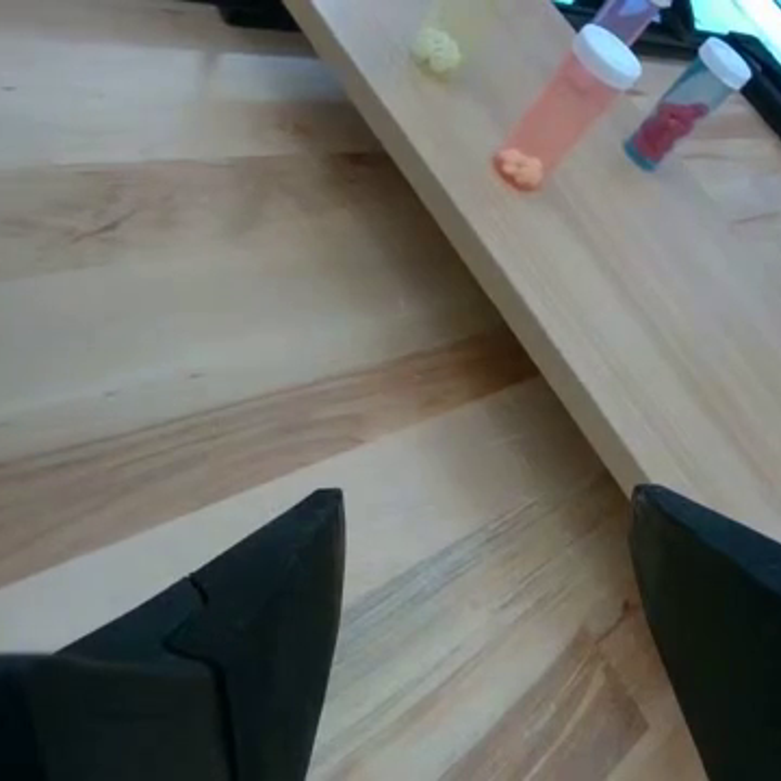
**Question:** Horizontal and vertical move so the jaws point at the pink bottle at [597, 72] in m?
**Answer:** Right: 0.052m / up: 0.079m.

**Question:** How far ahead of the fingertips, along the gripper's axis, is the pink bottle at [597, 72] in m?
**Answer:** Approx. 0.179m.

